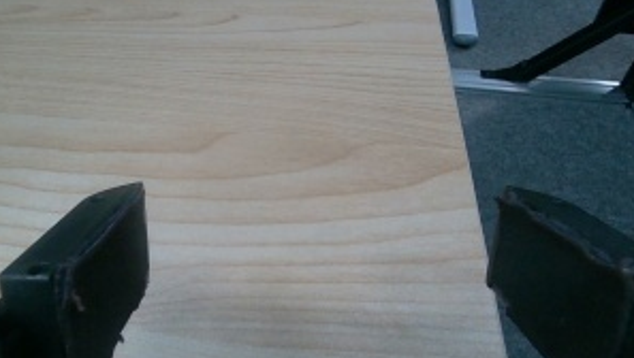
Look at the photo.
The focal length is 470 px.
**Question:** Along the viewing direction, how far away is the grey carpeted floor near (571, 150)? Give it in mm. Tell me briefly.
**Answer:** Roughly 1102 millimetres from the viewpoint.

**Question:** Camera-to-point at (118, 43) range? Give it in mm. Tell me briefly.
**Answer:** About 227 millimetres from the camera.

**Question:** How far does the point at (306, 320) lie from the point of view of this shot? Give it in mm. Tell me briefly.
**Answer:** 128 millimetres.

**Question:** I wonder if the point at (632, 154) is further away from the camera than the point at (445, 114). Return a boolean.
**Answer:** True

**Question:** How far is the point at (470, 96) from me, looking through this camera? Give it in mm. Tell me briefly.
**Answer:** The camera is 1224 millimetres from the point at (470, 96).

